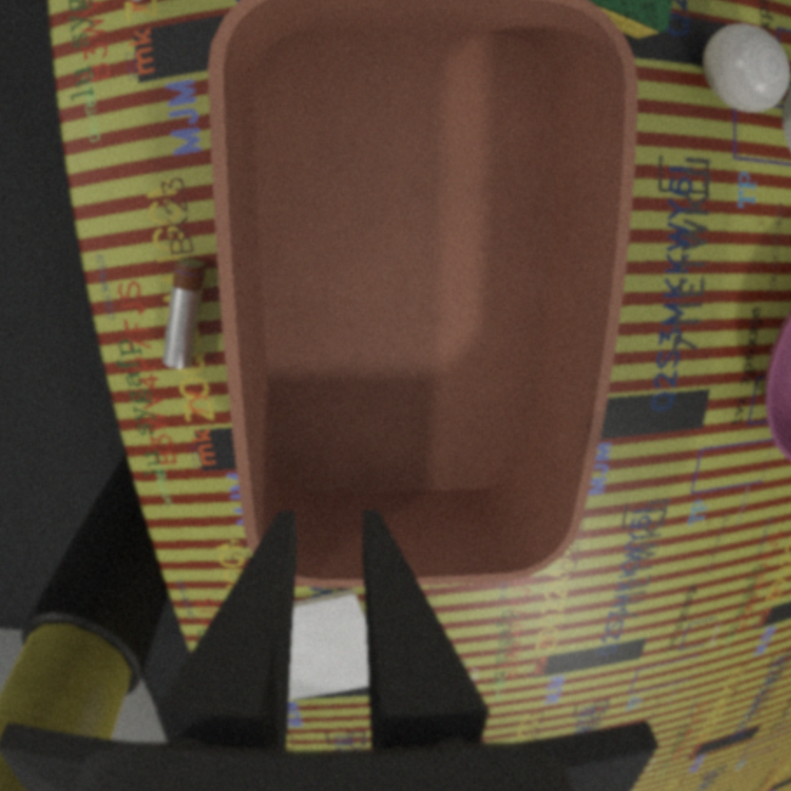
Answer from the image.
- wrist view, fingers at the battery seen at (184, 313), up or down?
= up
- Estimate the distance from the fingertips to the tile seen at (329, 645). [cm] Digits only.
= 25.2
- Camera frame question: should the TCP go up or down to point at the bin seen at (419, 264)?
= up
